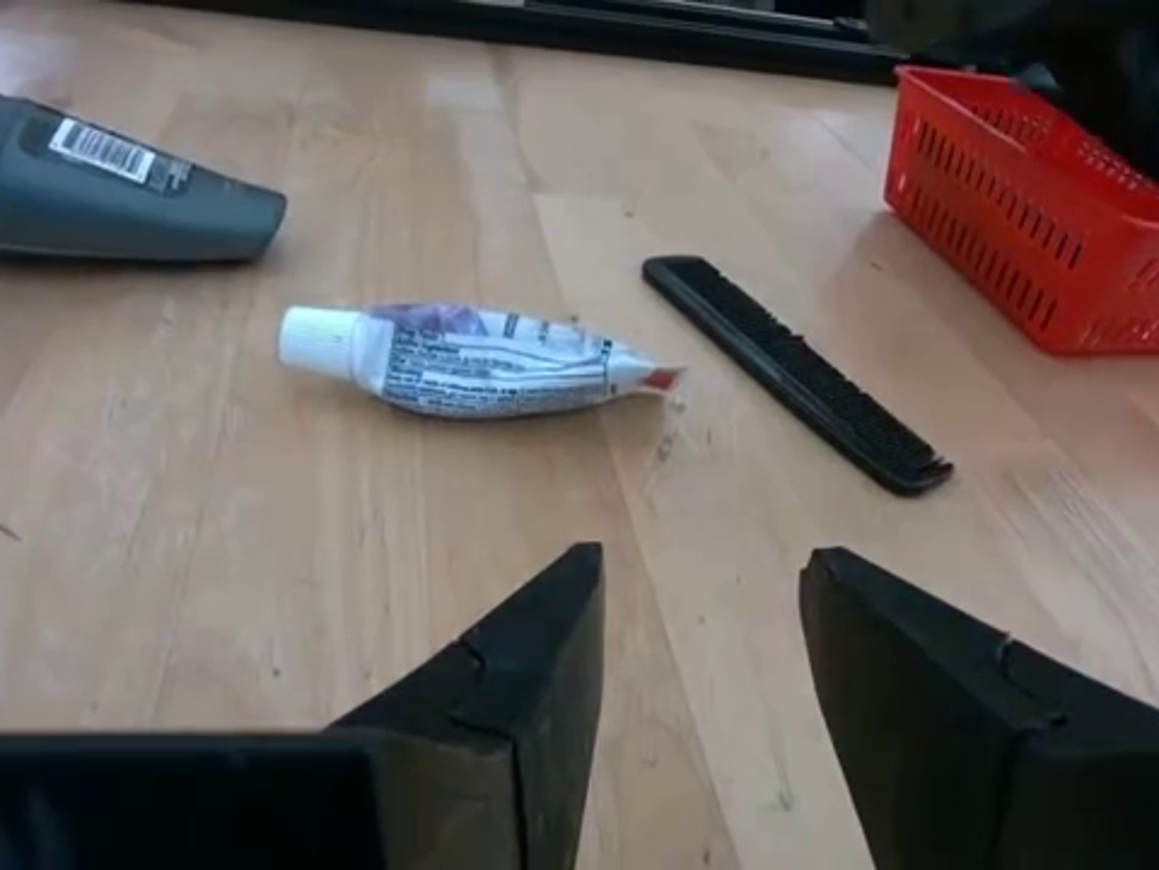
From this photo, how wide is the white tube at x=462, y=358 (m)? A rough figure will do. My estimate is 0.03 m.
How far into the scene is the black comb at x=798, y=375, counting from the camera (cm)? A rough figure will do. 24 cm.
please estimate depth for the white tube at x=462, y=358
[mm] Maybe 196 mm.
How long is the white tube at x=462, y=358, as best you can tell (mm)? I make the white tube at x=462, y=358 about 92 mm.
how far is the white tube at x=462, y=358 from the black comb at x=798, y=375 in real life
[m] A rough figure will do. approx 0.10 m
